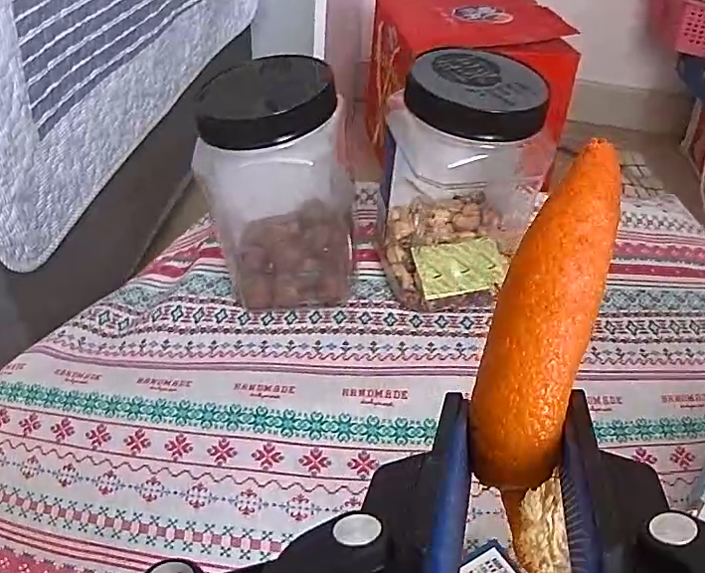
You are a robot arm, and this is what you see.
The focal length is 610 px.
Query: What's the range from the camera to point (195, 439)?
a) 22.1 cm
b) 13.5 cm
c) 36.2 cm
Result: c
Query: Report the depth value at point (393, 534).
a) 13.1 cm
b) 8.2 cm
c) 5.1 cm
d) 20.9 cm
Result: b
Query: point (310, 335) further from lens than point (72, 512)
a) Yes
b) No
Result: a
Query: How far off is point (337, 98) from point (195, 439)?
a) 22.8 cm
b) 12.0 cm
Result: a
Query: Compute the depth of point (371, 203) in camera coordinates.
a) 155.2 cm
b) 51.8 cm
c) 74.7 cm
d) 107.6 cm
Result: b
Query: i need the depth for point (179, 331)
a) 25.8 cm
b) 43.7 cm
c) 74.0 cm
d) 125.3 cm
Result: b
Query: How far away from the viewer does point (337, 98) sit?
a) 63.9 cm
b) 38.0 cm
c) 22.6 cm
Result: b
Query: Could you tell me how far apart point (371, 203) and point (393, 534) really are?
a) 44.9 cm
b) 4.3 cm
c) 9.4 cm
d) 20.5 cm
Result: a
